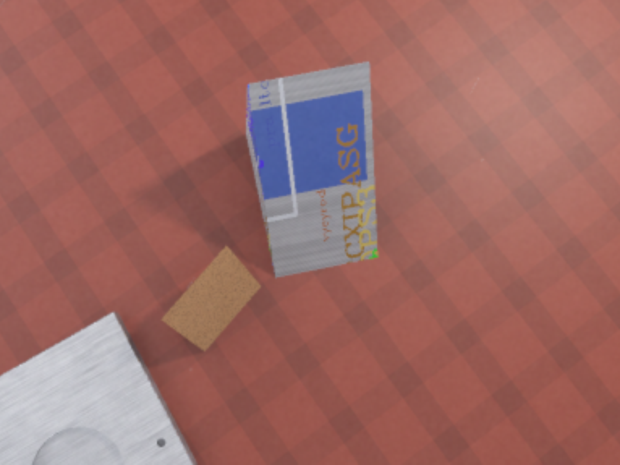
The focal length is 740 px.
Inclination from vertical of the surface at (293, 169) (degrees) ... 44 degrees
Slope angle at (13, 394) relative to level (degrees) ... 0 degrees
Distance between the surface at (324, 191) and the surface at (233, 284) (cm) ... 6 centimetres
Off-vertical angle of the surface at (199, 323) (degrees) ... 23 degrees
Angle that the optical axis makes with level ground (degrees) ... 81 degrees
